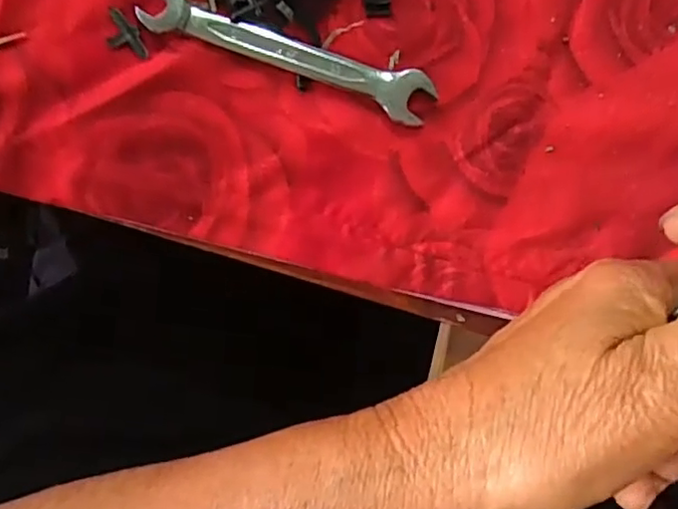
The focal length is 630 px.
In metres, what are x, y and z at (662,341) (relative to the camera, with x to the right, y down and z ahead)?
(0.085, 0.023, 0.161)

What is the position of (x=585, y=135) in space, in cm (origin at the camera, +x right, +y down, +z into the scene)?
(10.7, -5.1, 27.1)

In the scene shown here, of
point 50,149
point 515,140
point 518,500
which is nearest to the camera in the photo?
point 518,500

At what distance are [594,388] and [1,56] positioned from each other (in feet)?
0.772

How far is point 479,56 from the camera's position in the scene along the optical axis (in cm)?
26.9

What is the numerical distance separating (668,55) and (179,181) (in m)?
0.218

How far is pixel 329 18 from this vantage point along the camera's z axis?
0.259 metres

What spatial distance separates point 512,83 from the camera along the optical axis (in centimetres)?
27.0

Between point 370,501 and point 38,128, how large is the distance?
0.600 feet

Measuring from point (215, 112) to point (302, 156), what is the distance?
38mm

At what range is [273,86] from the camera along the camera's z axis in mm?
258

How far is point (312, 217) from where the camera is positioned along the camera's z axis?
25.6cm

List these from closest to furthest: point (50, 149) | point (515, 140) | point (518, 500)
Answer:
point (518, 500), point (50, 149), point (515, 140)

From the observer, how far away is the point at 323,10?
0.259m

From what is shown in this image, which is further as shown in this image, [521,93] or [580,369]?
[521,93]

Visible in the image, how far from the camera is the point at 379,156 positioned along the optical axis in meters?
0.260

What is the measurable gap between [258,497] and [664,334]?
117mm

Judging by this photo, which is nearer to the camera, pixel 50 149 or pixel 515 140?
pixel 50 149

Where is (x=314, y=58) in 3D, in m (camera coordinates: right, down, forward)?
(-0.010, -0.079, 0.259)

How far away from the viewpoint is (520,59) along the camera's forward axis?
0.270 m

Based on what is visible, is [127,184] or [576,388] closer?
[576,388]

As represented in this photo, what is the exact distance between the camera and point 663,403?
0.152 metres

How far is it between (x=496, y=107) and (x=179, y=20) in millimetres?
132
